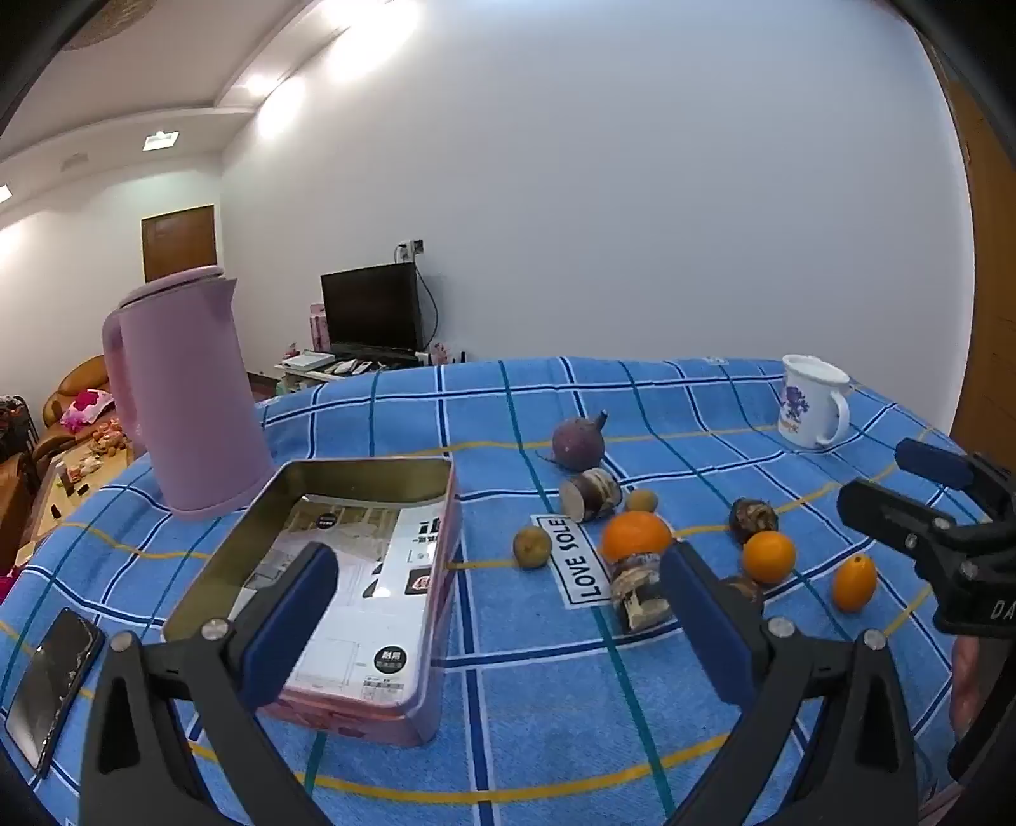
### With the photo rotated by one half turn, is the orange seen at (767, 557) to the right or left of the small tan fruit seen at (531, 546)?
left

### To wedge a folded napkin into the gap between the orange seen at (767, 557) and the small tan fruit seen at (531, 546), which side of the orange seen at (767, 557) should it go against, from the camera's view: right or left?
left

